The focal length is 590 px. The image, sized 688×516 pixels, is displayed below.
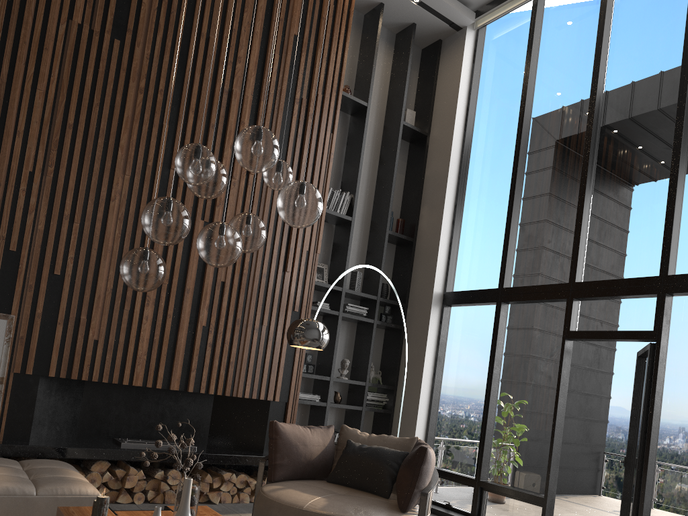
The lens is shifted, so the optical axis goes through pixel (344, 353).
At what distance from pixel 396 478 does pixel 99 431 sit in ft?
9.27

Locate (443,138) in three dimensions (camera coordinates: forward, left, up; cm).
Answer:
(714, -121, 262)

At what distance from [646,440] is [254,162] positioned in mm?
3979

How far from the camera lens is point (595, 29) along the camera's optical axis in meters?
5.91

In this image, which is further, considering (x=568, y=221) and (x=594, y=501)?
(x=594, y=501)

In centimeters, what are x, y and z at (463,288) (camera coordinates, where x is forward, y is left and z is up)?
(688, -140, 76)

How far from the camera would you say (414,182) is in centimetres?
741

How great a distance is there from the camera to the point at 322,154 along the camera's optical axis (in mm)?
6291

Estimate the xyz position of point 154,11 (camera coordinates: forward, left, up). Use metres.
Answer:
(5.21, 1.67, 3.03)

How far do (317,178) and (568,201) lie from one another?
258 centimetres

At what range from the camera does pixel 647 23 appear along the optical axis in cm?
546

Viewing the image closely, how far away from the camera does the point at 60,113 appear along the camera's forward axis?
4802 millimetres

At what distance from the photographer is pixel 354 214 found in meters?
6.73

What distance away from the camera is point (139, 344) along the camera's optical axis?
17.1ft

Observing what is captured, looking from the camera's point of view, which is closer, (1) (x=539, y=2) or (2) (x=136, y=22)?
(2) (x=136, y=22)

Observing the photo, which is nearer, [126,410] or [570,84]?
[126,410]

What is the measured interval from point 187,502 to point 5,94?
3889mm

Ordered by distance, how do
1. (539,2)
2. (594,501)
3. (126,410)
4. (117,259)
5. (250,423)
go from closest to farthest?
(117,259), (126,410), (250,423), (539,2), (594,501)

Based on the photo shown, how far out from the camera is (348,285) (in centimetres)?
713

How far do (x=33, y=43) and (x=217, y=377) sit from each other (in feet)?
10.3

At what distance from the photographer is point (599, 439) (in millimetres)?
10019

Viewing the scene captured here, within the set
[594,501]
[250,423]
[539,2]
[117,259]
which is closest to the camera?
[117,259]

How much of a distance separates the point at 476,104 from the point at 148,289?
551 centimetres
